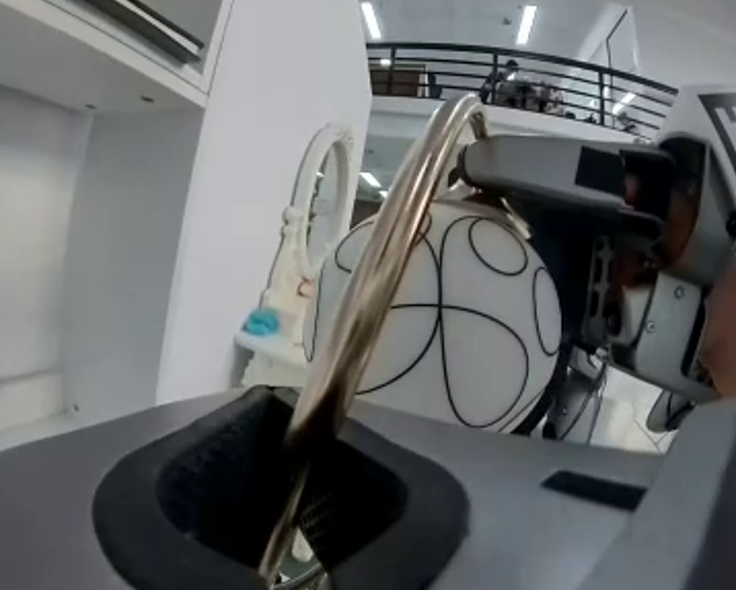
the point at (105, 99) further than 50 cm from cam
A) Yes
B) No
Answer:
B)
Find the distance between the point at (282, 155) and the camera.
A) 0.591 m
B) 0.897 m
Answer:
B)
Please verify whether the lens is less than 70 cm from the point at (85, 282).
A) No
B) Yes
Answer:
B)
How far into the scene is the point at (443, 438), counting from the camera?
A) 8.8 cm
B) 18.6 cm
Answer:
A)
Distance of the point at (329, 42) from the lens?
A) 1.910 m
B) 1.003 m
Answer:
B)
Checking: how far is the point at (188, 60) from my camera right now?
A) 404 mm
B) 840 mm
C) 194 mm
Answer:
C)
